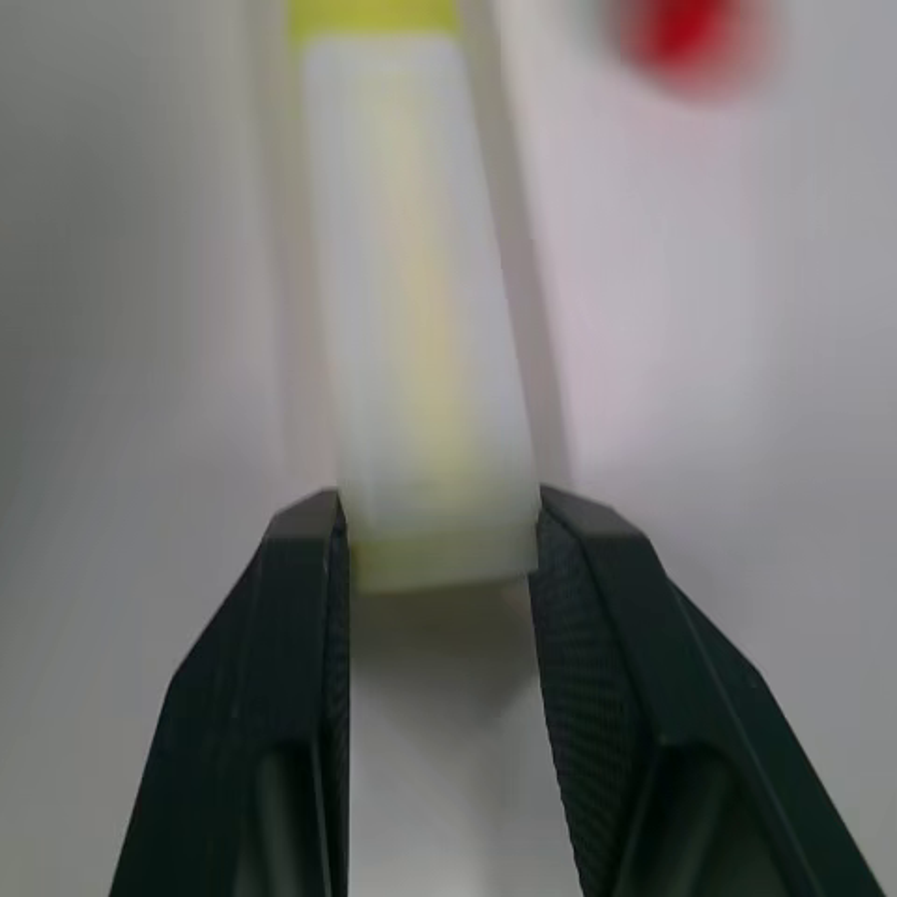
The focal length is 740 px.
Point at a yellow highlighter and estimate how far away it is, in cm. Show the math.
Position in the image: (432, 434)
Edge pixels: (320, 298), (502, 277)
Span in the image = sqrt((502 - 320)^2 + (298 - 277)^2) = 183 px
Real span ≈ 2.3 cm
Distance from the camera = focal length * real span / span in the image = 740 * 2.3 / 183 = 9.3 cm
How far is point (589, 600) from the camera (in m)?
0.070
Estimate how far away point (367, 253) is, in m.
0.094
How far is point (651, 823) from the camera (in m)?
0.061
